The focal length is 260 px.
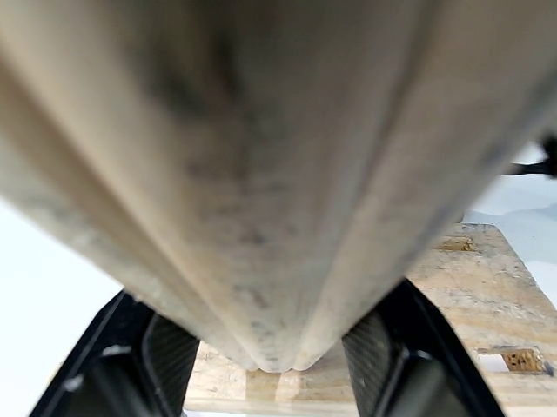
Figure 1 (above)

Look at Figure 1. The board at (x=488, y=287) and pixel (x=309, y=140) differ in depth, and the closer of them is pixel (x=309, y=140).
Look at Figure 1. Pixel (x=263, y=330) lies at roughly 68mm from the camera.
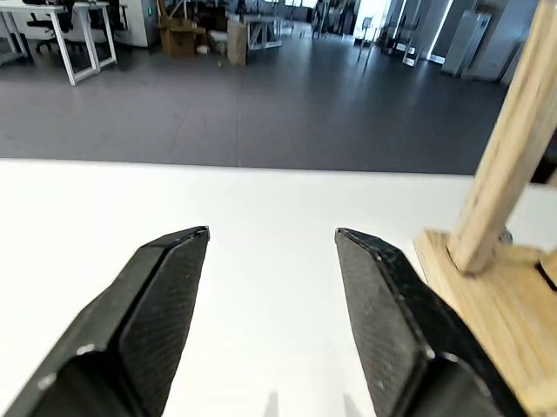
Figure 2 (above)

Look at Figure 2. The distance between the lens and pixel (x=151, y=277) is 63mm.
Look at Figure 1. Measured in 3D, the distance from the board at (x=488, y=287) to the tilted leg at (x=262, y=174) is 147mm.
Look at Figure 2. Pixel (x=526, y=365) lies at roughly 187mm from the camera.
